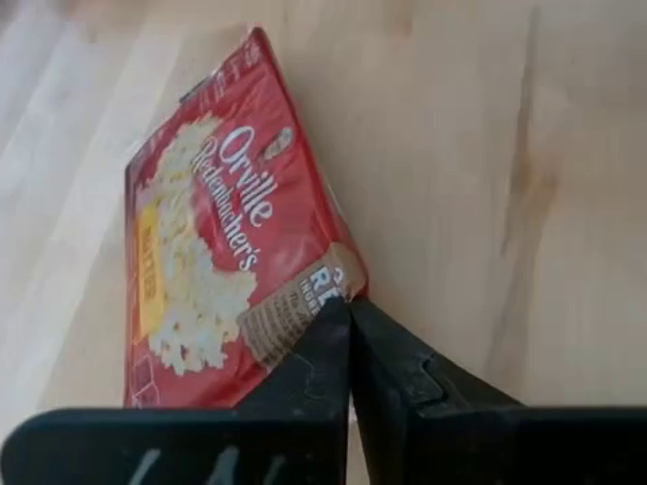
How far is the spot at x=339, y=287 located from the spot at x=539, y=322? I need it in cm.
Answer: I'd say 6.3 centimetres.
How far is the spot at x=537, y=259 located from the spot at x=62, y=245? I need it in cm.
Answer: I'd say 22.7 centimetres.
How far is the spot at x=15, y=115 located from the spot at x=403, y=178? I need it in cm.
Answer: I'd say 30.5 centimetres.
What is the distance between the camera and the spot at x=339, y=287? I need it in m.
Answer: 0.107 metres, roughly.
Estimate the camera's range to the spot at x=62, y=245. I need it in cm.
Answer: Around 23.0 centimetres.
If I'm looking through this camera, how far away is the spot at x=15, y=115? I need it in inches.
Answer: 12.3 inches or so.
